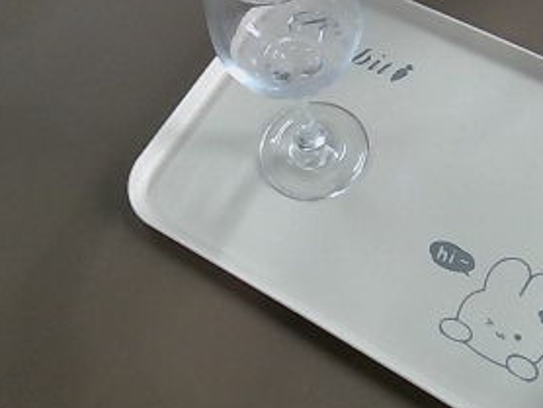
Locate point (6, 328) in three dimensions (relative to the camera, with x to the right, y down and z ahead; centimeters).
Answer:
(-16.5, 7.8, 55.9)

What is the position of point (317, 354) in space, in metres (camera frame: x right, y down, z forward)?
(0.027, 0.087, 0.524)

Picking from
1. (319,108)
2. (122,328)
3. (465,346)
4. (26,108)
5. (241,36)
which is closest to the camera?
(241,36)

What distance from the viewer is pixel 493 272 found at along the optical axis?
0.527 metres

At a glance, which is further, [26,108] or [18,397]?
[26,108]

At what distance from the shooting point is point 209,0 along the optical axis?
0.418 metres

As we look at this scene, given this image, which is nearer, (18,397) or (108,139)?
(18,397)

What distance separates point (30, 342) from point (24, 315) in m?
0.019

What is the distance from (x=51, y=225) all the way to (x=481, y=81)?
0.292 metres

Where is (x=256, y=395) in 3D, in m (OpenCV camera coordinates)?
(-0.009, 0.110, 0.519)

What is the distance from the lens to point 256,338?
53.3 cm

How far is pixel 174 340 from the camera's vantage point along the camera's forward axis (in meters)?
0.540

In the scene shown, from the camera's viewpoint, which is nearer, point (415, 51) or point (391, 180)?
point (391, 180)

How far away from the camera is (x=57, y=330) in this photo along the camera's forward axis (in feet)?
1.815

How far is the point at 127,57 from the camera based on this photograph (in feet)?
2.072

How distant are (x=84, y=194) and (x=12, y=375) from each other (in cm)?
12.5

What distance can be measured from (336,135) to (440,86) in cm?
7.4

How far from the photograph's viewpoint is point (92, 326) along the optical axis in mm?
551

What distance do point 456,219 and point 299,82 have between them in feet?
0.499

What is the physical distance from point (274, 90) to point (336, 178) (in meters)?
0.125

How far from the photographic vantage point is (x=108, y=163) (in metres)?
0.598

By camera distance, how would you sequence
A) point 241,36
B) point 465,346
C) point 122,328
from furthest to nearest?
point 122,328
point 465,346
point 241,36

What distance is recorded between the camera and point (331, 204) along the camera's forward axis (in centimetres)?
56.0
